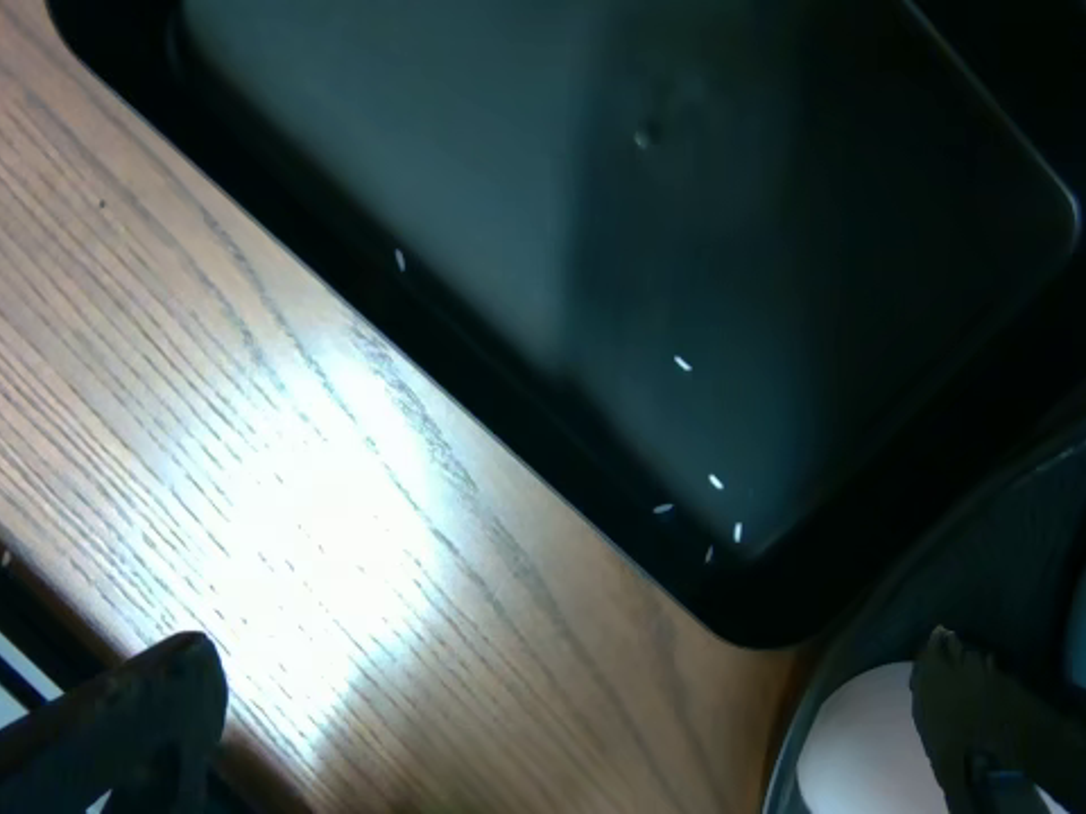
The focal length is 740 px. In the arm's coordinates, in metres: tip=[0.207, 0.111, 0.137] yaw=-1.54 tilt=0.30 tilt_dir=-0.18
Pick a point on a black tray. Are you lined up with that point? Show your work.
Black tray: at (759, 238)
Going straight down, the gripper lands at: (542, 445)
Error right in the picture ≈ 0.068 m
Error up in the picture ≈ 0.064 m
Picture right, in the arm's axes = (cos(yaw), sin(yaw)) = (cos(-1.54), sin(-1.54)) = (0.031, -1.000)
Picture up, in the arm's axes = (-sin(yaw), cos(yaw)) = (1.000, 0.031)
Move = error right · picture right + error up · picture up = 0.068 · (0.031, -1.000) + 0.064 · (1.000, 0.031) = (0.066, -0.066) m
Target = tip + move = (0.207, 0.111) + (0.066, -0.066) = (0.273, 0.045) m
Length of the move = √(0.066² + (-0.066)²) = 0.093 m
Lined up (within 0.02 m)? 0.093 ≥ 0.02, so no
